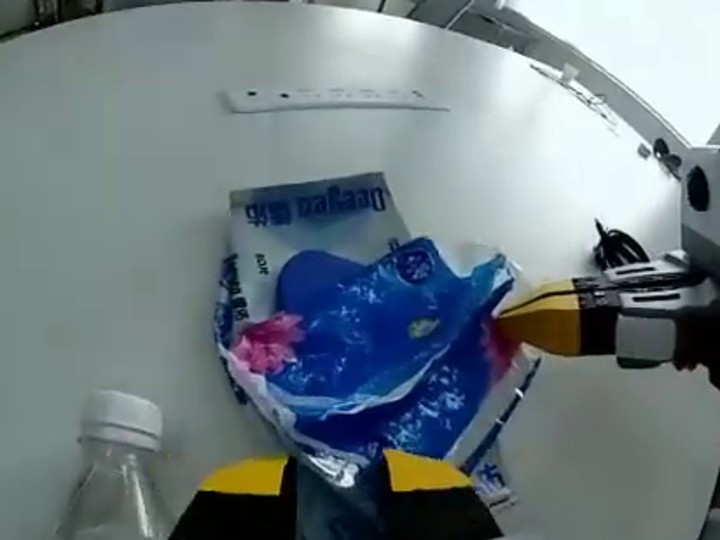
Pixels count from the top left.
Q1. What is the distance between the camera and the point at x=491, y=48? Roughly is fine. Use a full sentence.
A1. The camera sees the point at x=491, y=48 at a depth of 1079 mm.

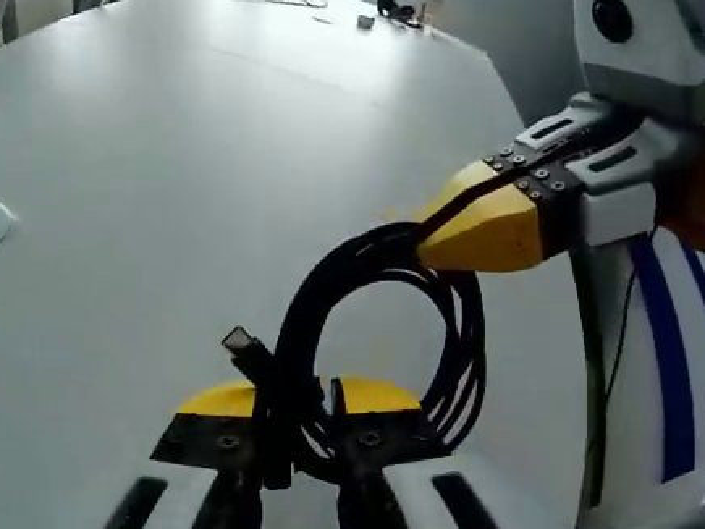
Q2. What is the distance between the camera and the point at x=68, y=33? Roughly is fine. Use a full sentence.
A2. The camera sees the point at x=68, y=33 at a depth of 403 mm.

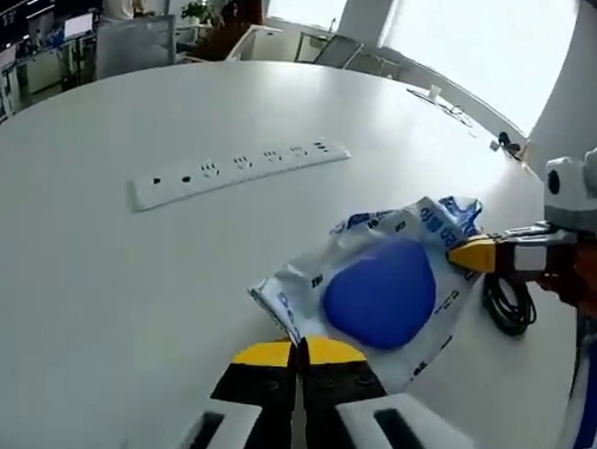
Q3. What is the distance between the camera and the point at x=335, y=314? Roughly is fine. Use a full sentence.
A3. The camera sees the point at x=335, y=314 at a depth of 147 mm.

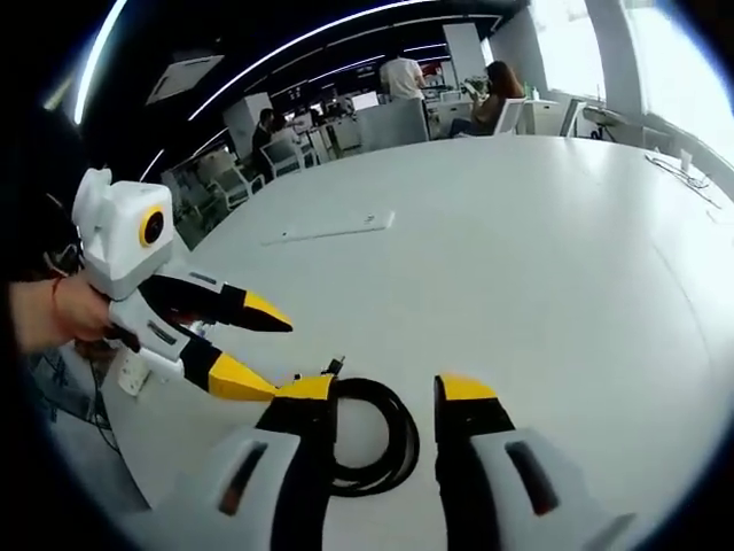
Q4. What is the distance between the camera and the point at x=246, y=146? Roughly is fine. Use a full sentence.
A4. The camera sees the point at x=246, y=146 at a depth of 4808 mm.

